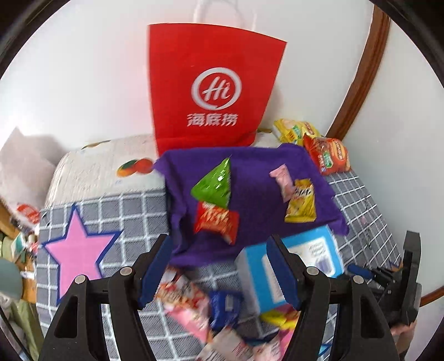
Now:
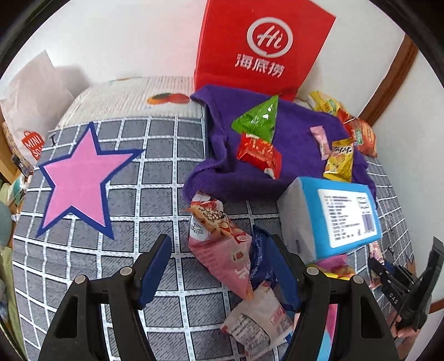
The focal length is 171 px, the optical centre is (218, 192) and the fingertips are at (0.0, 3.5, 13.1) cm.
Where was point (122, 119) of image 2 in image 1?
[99, 200]
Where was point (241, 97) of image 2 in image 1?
[198, 159]
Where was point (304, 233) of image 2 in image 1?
[251, 294]
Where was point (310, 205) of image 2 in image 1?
[254, 274]
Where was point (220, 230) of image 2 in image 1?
[180, 305]
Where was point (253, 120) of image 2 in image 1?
[208, 188]
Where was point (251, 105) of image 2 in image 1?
[206, 169]
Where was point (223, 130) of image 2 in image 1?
[183, 202]
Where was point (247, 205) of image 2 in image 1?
[208, 269]
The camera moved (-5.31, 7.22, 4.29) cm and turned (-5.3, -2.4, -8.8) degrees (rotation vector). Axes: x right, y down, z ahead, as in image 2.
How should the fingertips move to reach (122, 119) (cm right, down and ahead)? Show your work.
Match in image 1: (99, 200)
Lens distortion: too large to triangulate
Depth by eye ≈ 21.9 cm
Right of the camera ≈ -15.0 cm
Down from the camera ≈ -11.5 cm
From the fingertips = (right, down, depth) - fingertips = (-15.0, -11.5, 21.9) - (0.0, 3.5, 13.1) = (-15.0, -15.0, 8.8) cm
Between the fingers? no
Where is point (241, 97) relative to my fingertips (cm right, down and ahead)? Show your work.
Match in image 1: (198, 159)
Lens distortion: too large to triangulate
Depth by eye ≈ 27.5 cm
Right of the camera ≈ 4.2 cm
Down from the camera ≈ -17.4 cm
From the fingertips = (right, down, depth) - fingertips = (4.2, -17.4, 27.5) - (0.0, 3.5, 13.1) = (4.2, -20.9, 14.4) cm
Between the fingers? no
